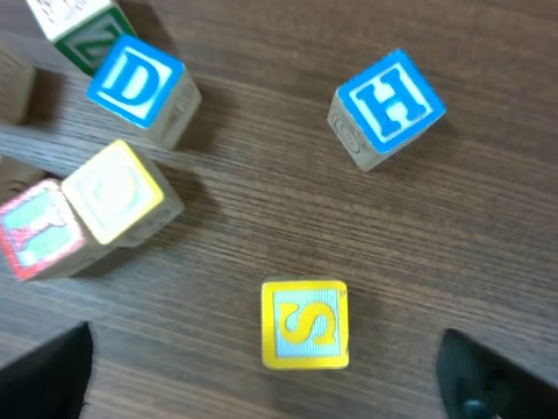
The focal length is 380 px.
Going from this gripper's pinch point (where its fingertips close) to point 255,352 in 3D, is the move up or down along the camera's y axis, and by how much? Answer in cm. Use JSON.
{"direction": "down", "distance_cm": 2.6}

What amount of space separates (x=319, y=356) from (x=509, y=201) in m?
0.108

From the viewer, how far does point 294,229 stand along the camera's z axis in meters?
0.165

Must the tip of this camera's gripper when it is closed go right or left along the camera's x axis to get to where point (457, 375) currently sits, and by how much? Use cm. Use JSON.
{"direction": "right", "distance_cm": 4.4}

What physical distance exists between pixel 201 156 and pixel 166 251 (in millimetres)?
45

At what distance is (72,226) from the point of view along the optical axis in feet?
0.444

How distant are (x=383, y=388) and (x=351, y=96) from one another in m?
0.118

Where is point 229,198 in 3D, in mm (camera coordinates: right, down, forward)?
(-22, -5, 167)

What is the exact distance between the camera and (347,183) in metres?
0.167

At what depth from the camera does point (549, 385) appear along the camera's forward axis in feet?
0.221

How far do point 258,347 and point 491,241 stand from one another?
0.357 feet

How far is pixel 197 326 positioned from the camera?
160 mm

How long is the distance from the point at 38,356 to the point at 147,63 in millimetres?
110

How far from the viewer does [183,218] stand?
166mm

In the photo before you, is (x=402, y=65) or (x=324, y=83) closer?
(x=402, y=65)

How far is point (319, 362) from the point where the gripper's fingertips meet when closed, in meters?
0.042

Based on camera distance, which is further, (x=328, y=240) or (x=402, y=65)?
(x=328, y=240)

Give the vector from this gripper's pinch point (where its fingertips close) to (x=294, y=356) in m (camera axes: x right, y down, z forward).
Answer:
(0.009, 0.016, 0.034)

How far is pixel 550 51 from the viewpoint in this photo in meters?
0.174

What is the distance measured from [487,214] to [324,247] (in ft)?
0.235

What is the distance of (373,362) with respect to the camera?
15.8cm

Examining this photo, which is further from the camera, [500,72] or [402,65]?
[500,72]

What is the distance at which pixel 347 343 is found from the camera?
5.10 inches

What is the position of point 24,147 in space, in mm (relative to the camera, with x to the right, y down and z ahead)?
(-119, -29, 170)

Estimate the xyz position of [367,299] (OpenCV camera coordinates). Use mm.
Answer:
(37, 38, 161)
